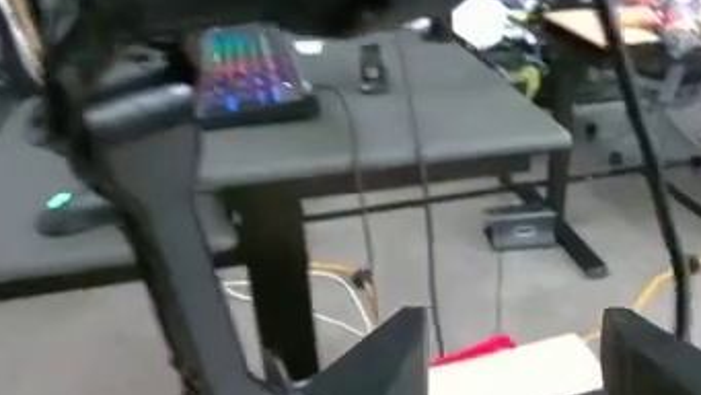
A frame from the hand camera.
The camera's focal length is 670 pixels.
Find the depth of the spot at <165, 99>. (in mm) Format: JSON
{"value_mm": 441}
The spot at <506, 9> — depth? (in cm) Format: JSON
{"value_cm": 280.0}
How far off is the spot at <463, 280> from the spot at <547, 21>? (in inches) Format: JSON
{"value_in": 36.9}
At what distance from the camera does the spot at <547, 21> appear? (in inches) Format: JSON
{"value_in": 87.2}
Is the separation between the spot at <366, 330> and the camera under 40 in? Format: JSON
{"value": false}
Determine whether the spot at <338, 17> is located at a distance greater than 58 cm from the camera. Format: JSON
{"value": false}
